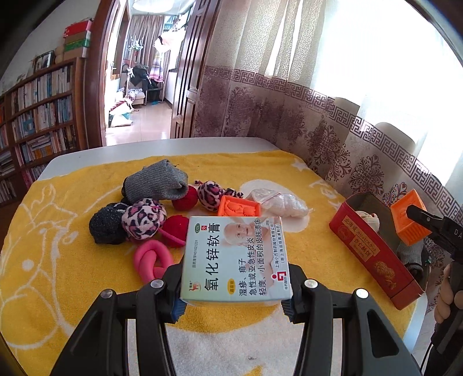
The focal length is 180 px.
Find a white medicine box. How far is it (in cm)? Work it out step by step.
Pixel: (236, 257)
Opposite edges: (184, 259), (287, 258)
Size in the image = sqrt((287 - 184)^2 + (259 - 258)^2) = 103 px
Physical size: about 4.9 cm
Distance from the camera = focal length * physical size / size in the image = 180 * 4.9 / 103 = 8.6 cm
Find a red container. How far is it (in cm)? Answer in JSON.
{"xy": [373, 254], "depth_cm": 22.4}
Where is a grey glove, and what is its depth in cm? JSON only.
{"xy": [155, 181], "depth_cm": 21.8}
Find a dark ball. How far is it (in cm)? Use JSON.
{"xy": [106, 226], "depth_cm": 17.0}
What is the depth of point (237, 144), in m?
0.562
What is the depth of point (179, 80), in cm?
120.4
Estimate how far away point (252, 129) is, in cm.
66.8
